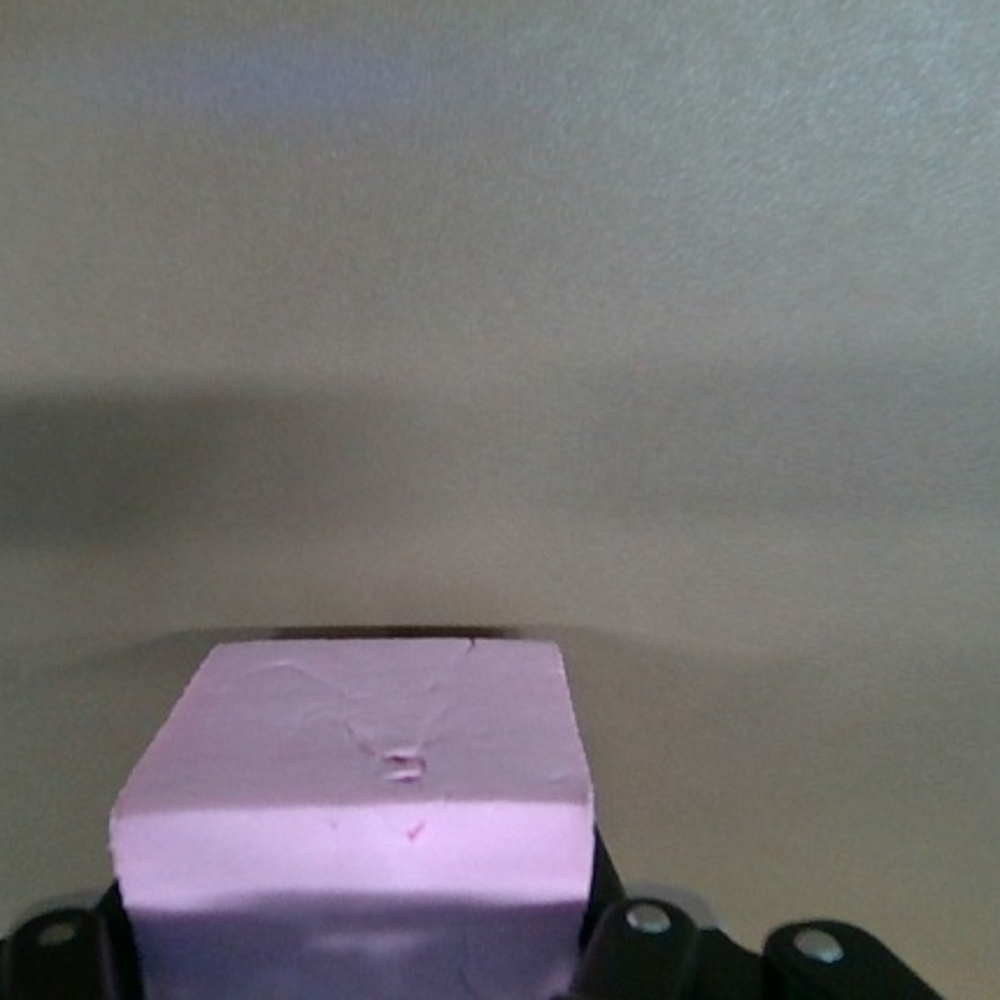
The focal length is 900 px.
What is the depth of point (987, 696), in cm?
18.5
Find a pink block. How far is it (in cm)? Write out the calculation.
Pixel: (354, 822)
Endpoints: (112, 846), (591, 846)
Span in the image = 591 − 112 = 479 px
Actual span ≈ 6.1 cm
Depth = focal length × actual span / span in the image = 900 × 6.1 / 479 = 11.5 cm
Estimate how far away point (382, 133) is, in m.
0.16
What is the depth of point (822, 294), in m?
0.17
